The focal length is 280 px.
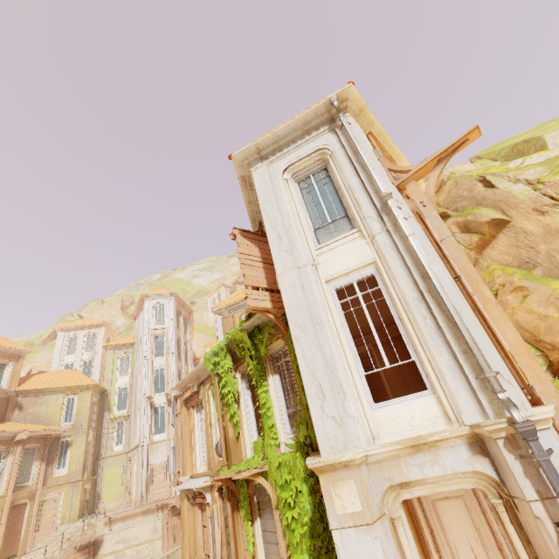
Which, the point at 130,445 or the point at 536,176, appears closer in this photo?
the point at 536,176

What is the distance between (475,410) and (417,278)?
7.74 feet

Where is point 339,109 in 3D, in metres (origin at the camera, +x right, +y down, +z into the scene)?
(1.64, -4.66, 7.67)

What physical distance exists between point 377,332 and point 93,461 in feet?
106

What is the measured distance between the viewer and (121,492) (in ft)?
91.9

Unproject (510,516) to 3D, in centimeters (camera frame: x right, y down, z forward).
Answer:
(333, 342, 403)

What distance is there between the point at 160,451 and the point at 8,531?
11.3 m

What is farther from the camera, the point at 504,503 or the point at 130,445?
the point at 130,445

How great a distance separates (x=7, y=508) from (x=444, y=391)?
1305 inches

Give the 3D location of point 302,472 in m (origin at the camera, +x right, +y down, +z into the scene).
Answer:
(0.61, 5.12, 7.40)

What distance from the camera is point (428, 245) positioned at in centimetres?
556

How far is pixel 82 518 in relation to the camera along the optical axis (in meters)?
24.2

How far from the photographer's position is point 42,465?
80.7 ft

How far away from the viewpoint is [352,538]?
4223mm

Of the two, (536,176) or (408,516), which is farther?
(536,176)

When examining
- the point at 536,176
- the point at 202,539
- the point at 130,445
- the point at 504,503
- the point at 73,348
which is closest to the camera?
the point at 504,503

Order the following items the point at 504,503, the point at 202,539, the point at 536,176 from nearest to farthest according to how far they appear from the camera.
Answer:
the point at 504,503
the point at 536,176
the point at 202,539

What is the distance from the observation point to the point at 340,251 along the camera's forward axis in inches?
262

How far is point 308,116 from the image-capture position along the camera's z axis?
8.11 meters

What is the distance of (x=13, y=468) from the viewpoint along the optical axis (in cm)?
2281

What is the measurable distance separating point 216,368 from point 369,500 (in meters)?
8.66

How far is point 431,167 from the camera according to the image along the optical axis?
6.43m

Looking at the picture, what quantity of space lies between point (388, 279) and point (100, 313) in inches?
2432
